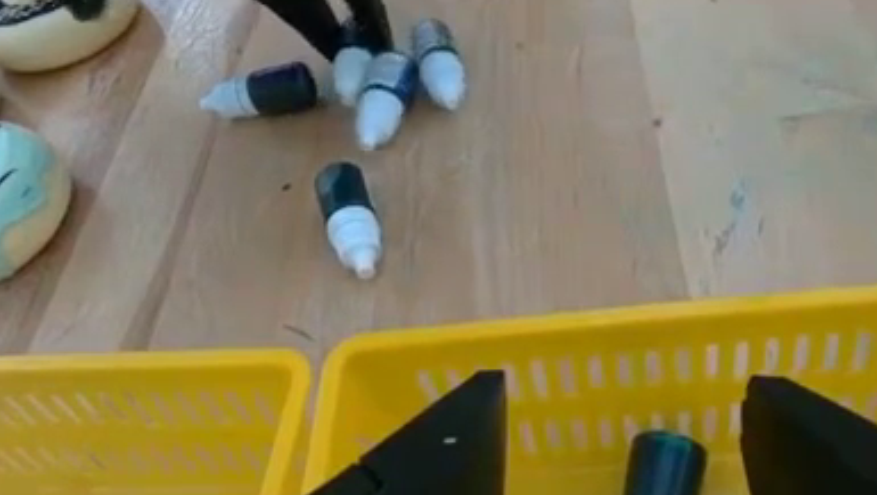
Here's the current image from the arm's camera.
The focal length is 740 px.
Prompt: which way should the gripper go, right or left, to line up with the yellow basket at pixel (x=74, y=450)?
Response: left

Prompt: Which side is the small bottle at pixel (x=342, y=190) on compared to the yellow basket at pixel (x=74, y=450) in the image, right or left?
Response: right

Prompt: Relative to the photo, should the small bottle at pixel (x=342, y=190) be pushed down or up so it arrives at the yellow basket at pixel (x=74, y=450)?
Response: down

